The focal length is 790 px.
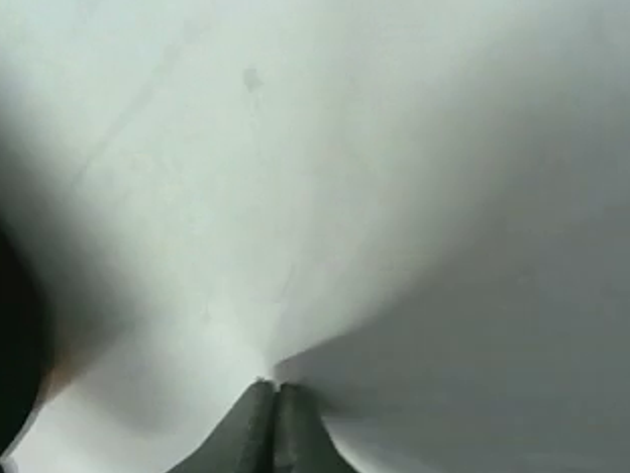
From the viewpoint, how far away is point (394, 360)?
10.7 centimetres

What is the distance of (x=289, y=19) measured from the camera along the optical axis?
8.5 cm

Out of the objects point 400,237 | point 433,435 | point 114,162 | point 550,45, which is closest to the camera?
point 550,45

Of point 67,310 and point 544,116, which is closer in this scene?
point 544,116

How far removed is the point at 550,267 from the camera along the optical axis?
7.5 cm

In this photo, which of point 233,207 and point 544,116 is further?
point 233,207

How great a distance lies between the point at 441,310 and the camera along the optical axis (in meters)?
0.093

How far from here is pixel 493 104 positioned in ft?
0.240

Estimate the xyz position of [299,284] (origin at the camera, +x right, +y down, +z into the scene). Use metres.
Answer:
(-0.002, 0.007, 0.114)

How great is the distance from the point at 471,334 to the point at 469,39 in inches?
1.38

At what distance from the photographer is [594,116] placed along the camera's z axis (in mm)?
66

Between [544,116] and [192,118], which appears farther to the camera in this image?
[192,118]

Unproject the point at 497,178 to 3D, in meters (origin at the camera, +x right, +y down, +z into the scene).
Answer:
(0.017, -0.005, 0.074)

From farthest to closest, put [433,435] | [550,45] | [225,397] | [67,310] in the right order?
1. [67,310]
2. [225,397]
3. [433,435]
4. [550,45]

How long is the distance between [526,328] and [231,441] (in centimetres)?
4.6

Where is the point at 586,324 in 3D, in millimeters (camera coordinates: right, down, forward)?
(26, 9, 76)

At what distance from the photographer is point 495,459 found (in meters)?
0.103

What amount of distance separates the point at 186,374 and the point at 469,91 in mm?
120

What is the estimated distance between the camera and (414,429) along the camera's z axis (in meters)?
0.114

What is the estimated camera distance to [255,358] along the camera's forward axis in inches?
5.61

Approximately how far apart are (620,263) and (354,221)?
0.113 ft

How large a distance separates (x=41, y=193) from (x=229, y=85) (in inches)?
3.33
